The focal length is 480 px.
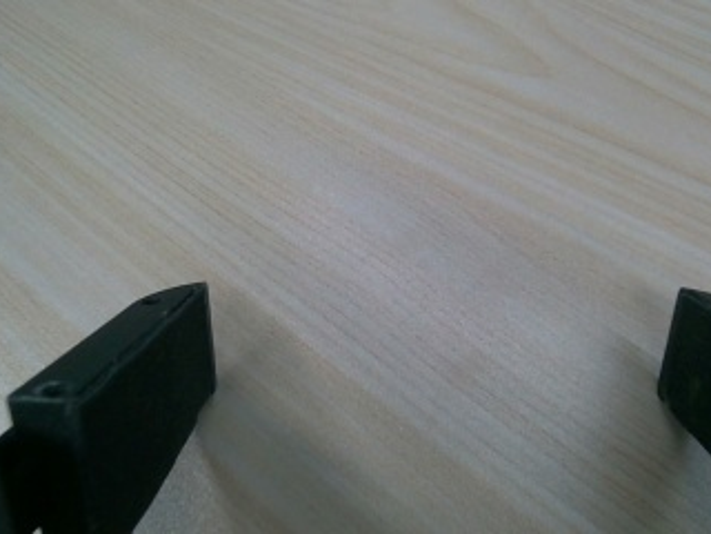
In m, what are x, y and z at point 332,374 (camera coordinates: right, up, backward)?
(-0.005, -0.022, -0.101)

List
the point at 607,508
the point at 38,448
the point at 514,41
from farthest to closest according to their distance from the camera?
the point at 514,41 → the point at 607,508 → the point at 38,448

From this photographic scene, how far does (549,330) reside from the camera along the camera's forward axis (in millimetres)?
102

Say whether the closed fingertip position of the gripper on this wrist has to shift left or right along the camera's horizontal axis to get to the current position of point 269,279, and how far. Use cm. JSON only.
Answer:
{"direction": "left", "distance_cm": 3.6}

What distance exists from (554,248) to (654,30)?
0.289 feet

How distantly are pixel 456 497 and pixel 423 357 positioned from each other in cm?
2.7

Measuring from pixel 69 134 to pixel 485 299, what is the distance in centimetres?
11.8

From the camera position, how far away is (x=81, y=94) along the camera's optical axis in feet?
0.466

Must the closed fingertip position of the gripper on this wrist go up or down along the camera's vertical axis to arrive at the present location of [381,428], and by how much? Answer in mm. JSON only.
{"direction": "down", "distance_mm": 23}

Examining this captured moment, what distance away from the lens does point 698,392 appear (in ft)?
0.241

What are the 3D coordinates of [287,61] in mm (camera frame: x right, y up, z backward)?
(-20, 61, -144)

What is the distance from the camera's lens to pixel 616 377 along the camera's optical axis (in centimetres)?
9.6

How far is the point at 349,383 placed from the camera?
0.328 ft

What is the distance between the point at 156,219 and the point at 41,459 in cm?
7.7

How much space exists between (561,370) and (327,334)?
5.0 cm

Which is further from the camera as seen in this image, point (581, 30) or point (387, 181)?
point (581, 30)

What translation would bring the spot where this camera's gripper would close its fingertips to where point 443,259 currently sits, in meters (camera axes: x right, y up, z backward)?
(0.004, 0.010, 0.000)

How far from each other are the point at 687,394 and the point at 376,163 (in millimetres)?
84

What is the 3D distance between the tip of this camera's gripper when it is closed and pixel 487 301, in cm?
1.4

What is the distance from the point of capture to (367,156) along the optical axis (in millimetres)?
126

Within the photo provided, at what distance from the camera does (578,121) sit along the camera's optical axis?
5.02 inches

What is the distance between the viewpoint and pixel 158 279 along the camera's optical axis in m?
0.114

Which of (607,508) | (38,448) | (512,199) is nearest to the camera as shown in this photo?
(38,448)

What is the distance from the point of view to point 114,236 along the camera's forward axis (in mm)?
120

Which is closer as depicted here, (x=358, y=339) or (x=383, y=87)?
(x=358, y=339)

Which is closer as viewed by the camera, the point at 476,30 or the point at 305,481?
the point at 305,481

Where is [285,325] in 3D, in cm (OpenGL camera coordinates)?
(-1.5, -1.3, -10.7)
